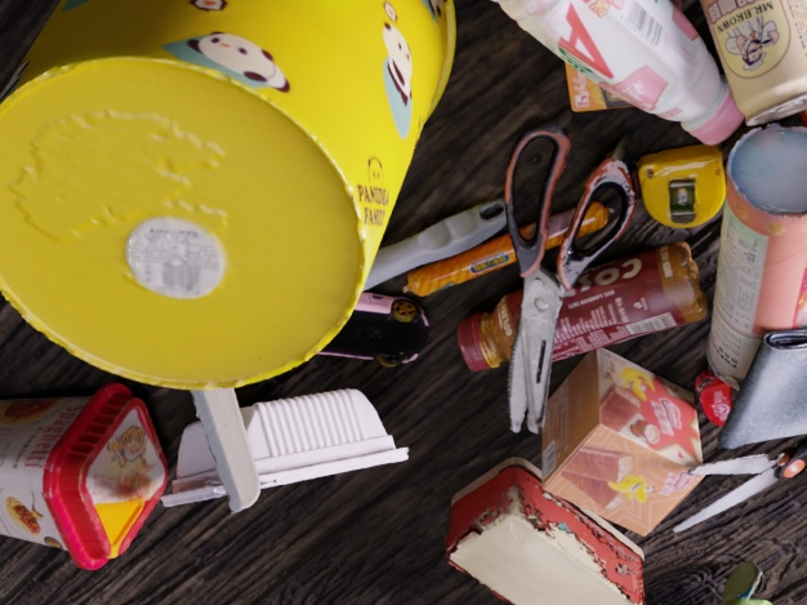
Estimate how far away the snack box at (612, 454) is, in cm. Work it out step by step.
Edge pixels: (548, 402), (701, 481)
Real size ~ 12.9 cm
Size in the image = sqrt((701 - 548)**2 + (481 - 402)**2) = 172 px
Focal length ~ 1180 px
Distance from the camera = focal length * real size / size in the image = 1180 * 12.9 / 172 = 88.5 cm
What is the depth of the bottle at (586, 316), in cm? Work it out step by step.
Edge pixels: (459, 349), (699, 277)
Real size ~ 17.9 cm
Size in the image = sqrt((699 - 459)**2 + (349 - 277)**2) = 251 px
Distance from the camera = focal length * real size / size in the image = 1180 * 17.9 / 251 = 84.2 cm
